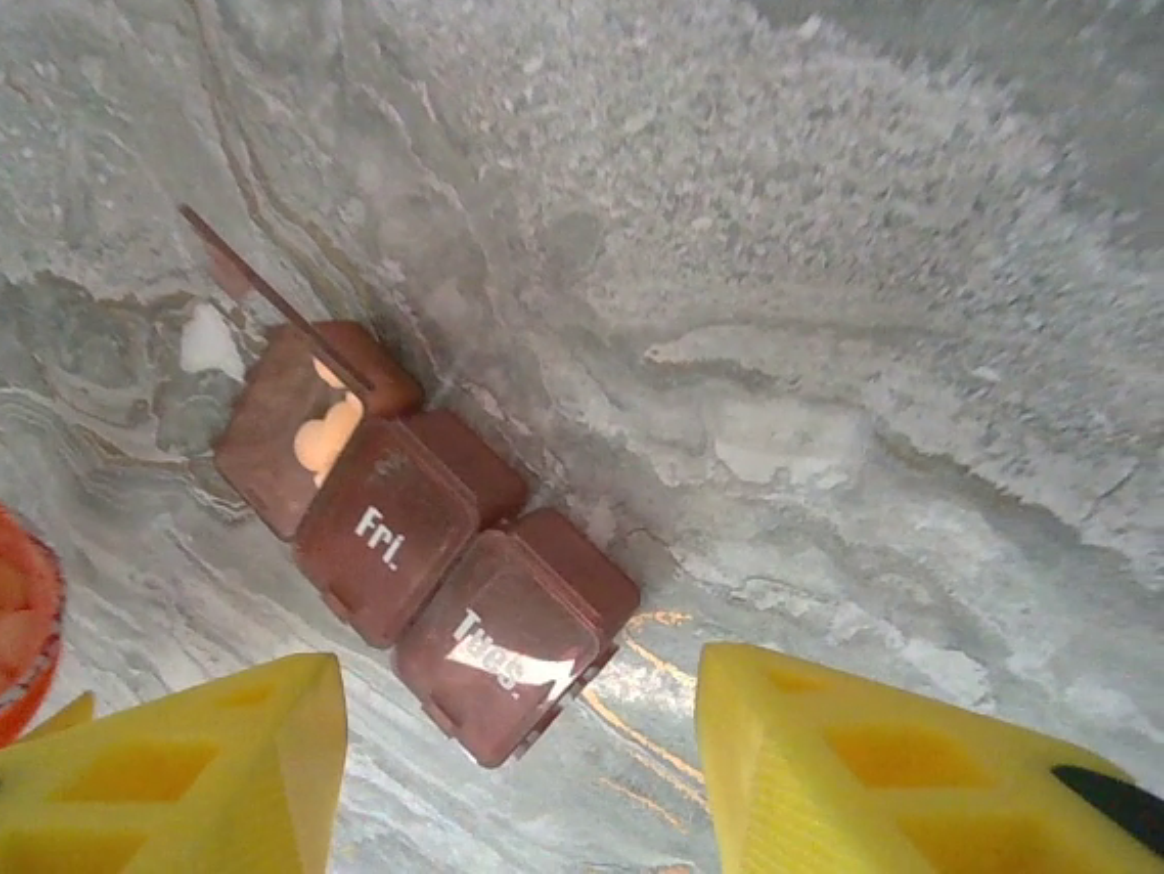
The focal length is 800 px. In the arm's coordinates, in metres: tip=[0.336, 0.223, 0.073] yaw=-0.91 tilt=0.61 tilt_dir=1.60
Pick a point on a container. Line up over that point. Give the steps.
Container: pixel (516, 629)
Spot straight below the gripper: (675, 551)
Error right in the picture ≈ -0.020 m
Error up in the picture ≈ -0.010 m
Picture right, in the arm's axes = (cos(yaw), sin(yaw)) = (cos(-0.91), sin(-0.91)) = (0.614, -0.790)
Picture up, in the arm's axes = (-sin(yaw), cos(yaw)) = (0.790, 0.614)
Move = error right × picture right + error up × picture up = -0.020 × (0.614, -0.790) + (-0.010) × (0.790, 0.614) = (-0.020, 0.010) m
New position = tip + move = (0.336, 0.223) + (-0.020, 0.010) = (0.316, 0.233) m
Distance to move = √((-0.020)² + 0.010²) = 0.022 m
Lined up already (within 0.02 m)? 0.022 ≥ 0.02, so no
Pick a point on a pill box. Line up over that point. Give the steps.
Pill box: pixel (412, 490)
Spot straight below the gripper: (675, 551)
Error right in the picture ≈ -0.041 m
Error up in the picture ≈ 0.013 m
Picture right, in the arm's axes = (cos(yaw), sin(yaw)) = (cos(-0.91), sin(-0.91)) = (0.614, -0.790)
Picture up, in the arm's axes = (-sin(yaw), cos(yaw)) = (0.790, 0.614)
Move = error right × picture right + error up × picture up = -0.041 × (0.614, -0.790) + 0.013 × (0.790, 0.614) = (-0.015, 0.040) m
New position = tip + move = (0.336, 0.223) + (-0.015, 0.040) = (0.321, 0.263) m
Distance to move = √((-0.015)² + 0.040²) = 0.043 m
Lined up already (within 0.02 m)? 0.043 ≥ 0.02, so no
